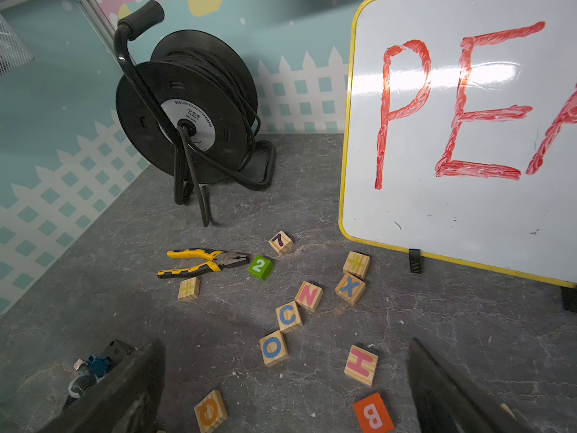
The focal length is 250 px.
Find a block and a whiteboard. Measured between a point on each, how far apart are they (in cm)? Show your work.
Block: at (375, 420), depth ≈ 25.2 cm
Whiteboard: at (556, 224), depth ≈ 25.9 cm
Difference across the image ≈ 26.5 cm
Depth difference = 25.9 − 25.2 = 0.7 cm
Total distance = √(difference across the image² + depth difference²) = √(26.5² + 0.7²) = 26.5 cm
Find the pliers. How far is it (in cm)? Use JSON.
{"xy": [221, 259], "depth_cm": 43.6}
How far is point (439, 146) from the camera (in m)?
0.29
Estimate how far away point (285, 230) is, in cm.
45.6
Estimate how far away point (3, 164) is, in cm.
55.7
